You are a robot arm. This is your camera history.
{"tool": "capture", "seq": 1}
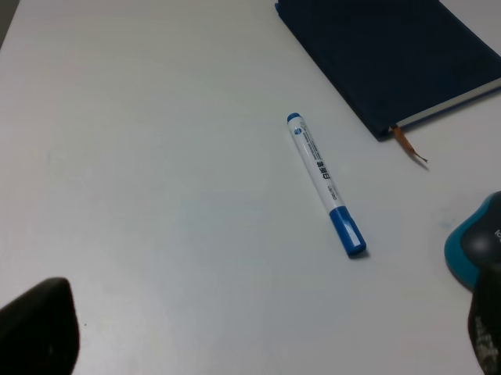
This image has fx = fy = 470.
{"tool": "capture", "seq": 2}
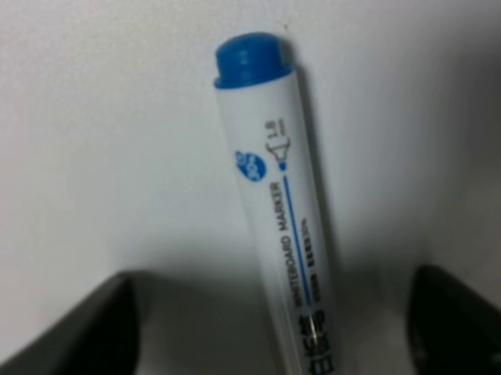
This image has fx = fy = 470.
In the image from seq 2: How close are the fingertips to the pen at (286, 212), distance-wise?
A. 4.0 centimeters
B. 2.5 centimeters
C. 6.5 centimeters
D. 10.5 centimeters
A
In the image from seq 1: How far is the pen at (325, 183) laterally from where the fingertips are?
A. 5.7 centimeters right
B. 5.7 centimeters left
A
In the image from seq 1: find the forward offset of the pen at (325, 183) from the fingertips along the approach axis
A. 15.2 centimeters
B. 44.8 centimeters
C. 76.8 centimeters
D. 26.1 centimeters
D
